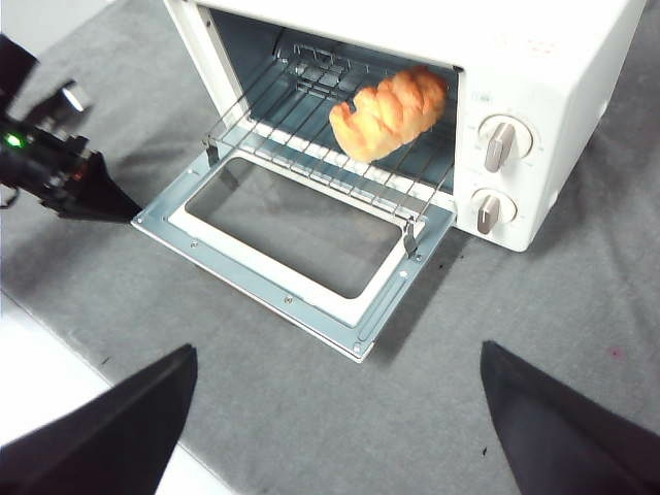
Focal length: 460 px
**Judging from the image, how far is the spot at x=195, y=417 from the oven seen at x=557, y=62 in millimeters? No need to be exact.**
381 millimeters

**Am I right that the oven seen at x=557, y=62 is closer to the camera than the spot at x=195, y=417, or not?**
yep

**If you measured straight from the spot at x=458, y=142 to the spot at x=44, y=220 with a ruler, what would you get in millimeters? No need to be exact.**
502 millimeters

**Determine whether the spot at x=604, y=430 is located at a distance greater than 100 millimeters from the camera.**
nope

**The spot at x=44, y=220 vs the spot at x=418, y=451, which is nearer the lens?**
the spot at x=418, y=451

